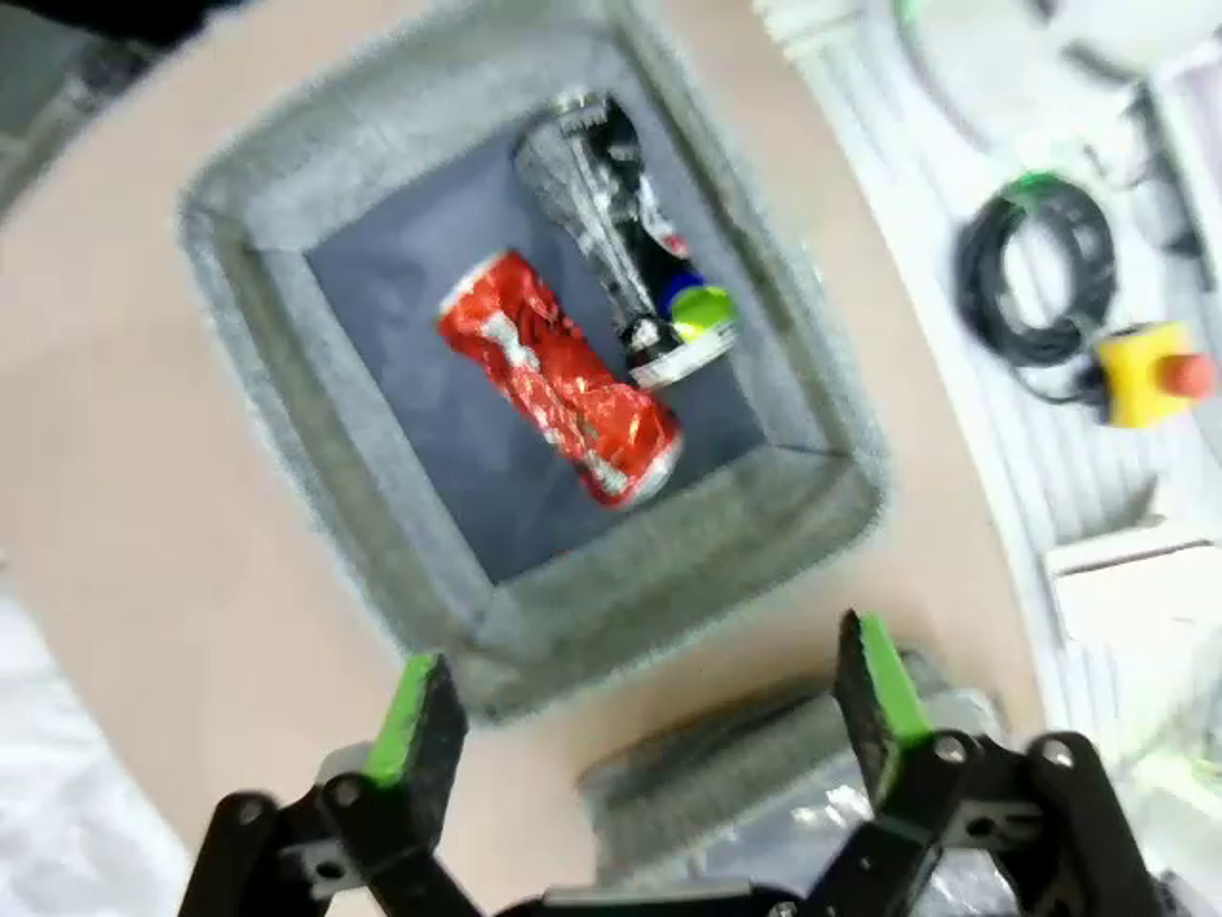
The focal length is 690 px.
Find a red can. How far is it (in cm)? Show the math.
Pixel: (556, 377)
Endpoints: (464, 278), (661, 484)
Size in the image = √((661 − 464)² + (484 − 278)²) = 285 px
Actual size ≈ 12.4 cm
Depth = focal length × actual size ÷ size in the image = 690 × 12.4 ÷ 285 = 30.0 cm
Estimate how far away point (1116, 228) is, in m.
0.447
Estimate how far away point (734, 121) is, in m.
0.320
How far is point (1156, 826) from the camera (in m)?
0.523
